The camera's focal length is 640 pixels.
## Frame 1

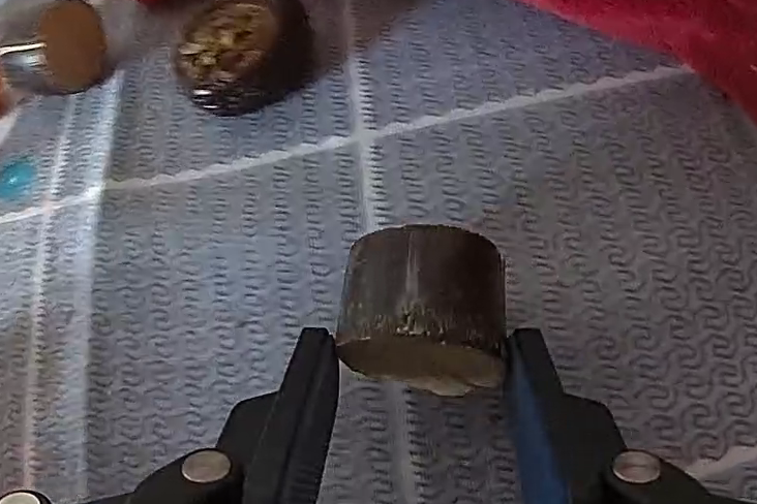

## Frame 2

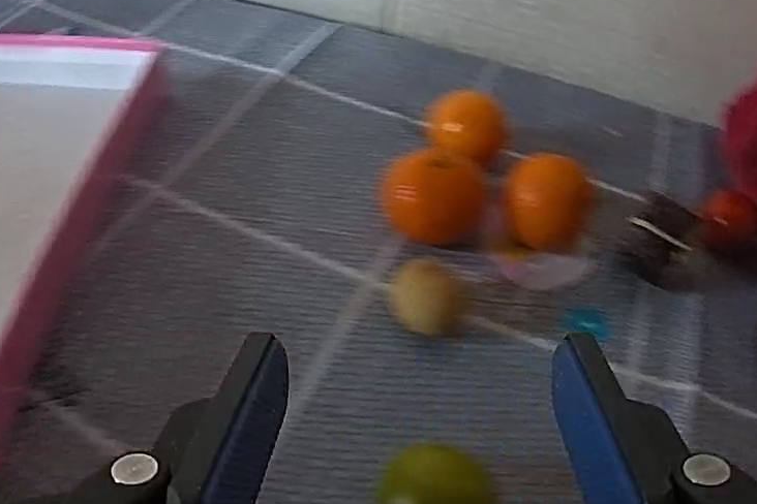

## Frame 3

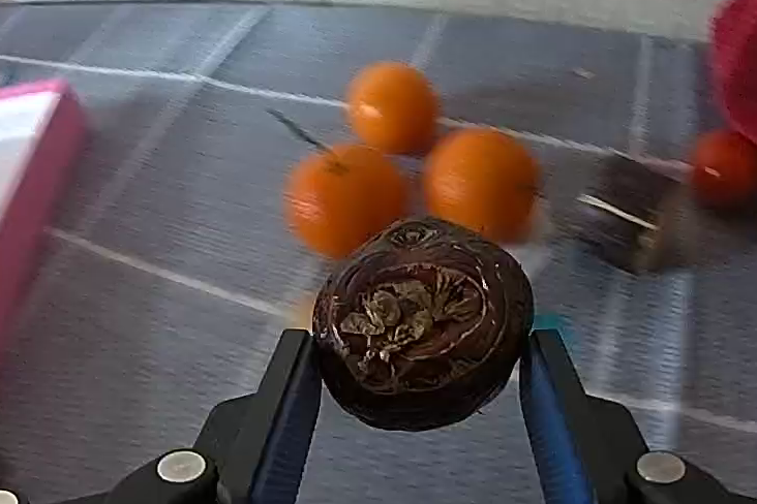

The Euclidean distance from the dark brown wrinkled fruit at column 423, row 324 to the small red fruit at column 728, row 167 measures 153 mm.
